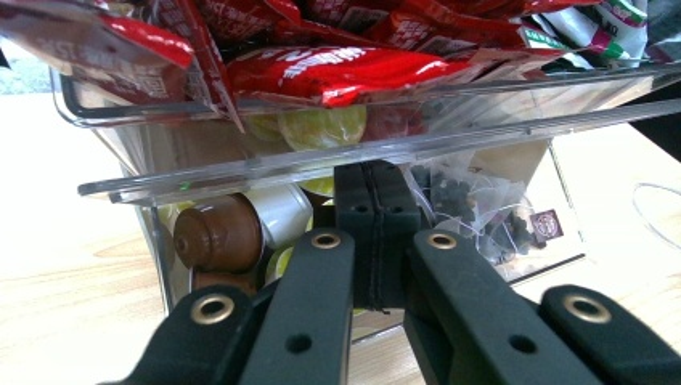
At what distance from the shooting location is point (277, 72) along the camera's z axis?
6.1cm

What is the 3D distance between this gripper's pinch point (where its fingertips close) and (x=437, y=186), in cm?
13.1

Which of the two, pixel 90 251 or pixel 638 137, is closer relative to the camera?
pixel 90 251

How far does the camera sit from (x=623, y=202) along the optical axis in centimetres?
39.7

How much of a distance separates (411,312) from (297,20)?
0.068 m

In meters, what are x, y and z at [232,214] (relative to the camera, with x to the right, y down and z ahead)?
(-0.059, 0.012, 0.190)

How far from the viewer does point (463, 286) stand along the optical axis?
2.47 inches

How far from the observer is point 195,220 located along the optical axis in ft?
0.597

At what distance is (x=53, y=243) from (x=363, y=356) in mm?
238

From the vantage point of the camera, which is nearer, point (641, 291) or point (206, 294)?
point (206, 294)

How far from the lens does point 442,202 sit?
227 millimetres

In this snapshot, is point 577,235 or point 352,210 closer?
point 352,210

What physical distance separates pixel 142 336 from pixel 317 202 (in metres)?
0.146

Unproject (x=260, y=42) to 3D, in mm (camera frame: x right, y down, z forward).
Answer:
(-19, -36, 84)

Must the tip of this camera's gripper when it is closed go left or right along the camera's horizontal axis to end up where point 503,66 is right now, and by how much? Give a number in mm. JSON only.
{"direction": "right", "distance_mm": 26}

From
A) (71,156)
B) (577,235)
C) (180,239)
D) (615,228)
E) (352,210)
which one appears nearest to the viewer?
(352,210)

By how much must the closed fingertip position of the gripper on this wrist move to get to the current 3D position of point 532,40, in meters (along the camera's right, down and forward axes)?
(0.069, -0.065, 0.031)

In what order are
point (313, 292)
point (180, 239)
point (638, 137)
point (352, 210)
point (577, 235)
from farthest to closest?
point (638, 137), point (577, 235), point (180, 239), point (352, 210), point (313, 292)

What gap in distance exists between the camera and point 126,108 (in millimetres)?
70

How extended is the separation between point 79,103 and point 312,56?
4.7 centimetres

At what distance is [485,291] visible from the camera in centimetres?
6.1

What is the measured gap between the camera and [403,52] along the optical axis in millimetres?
62

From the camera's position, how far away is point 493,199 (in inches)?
9.58

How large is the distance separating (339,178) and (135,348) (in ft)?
0.664

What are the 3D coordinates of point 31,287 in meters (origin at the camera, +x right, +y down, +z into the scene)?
(-0.206, 0.063, 0.230)

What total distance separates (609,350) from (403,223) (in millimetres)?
46

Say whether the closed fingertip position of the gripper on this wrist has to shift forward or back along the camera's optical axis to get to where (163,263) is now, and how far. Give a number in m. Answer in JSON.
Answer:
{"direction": "forward", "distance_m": 0.062}
